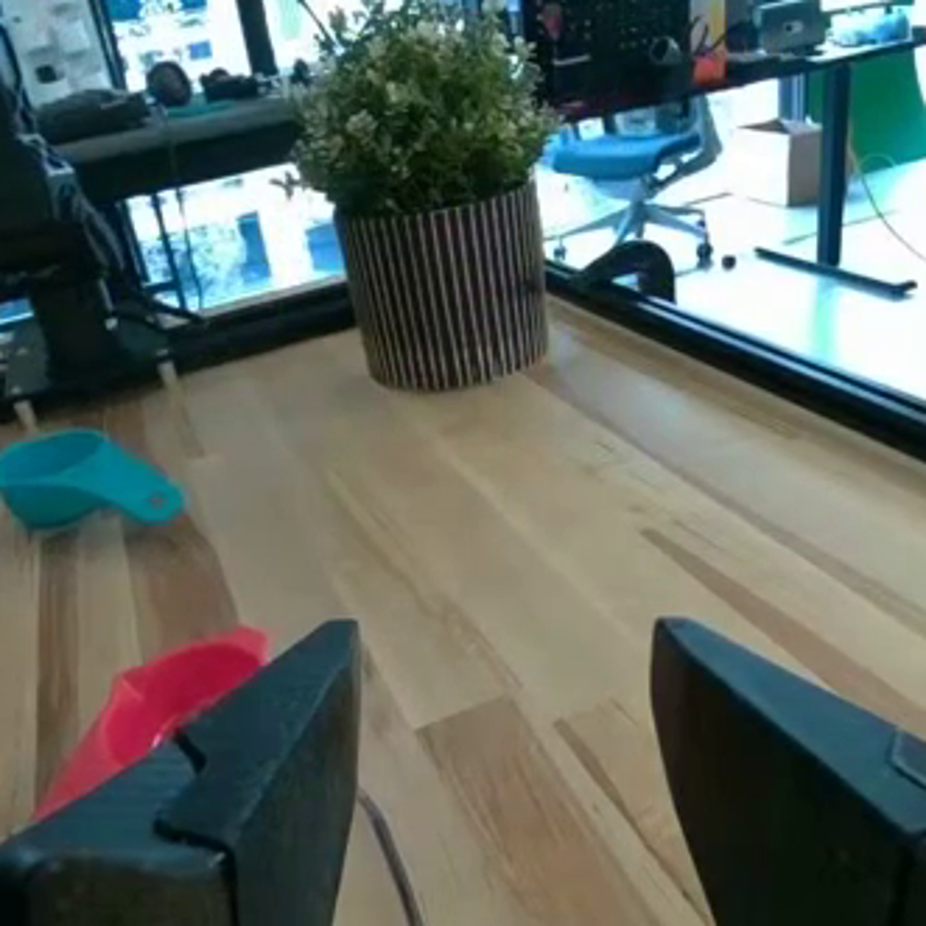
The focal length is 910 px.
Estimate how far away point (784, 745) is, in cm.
7.4
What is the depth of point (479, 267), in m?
0.561
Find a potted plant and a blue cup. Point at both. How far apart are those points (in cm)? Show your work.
Potted plant: at (429, 124), depth: about 51.1 cm
Blue cup: at (68, 474), depth: about 49.0 cm
Offset across the image: about 27.9 cm
Depth offset = 51.1 - 49.0 = 2.1 cm
Total distance = sqrt(offset across the image^2 + depth offset^2) = sqrt(27.9^2 + 2.1^2) = 28.0 cm
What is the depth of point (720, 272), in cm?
369.4
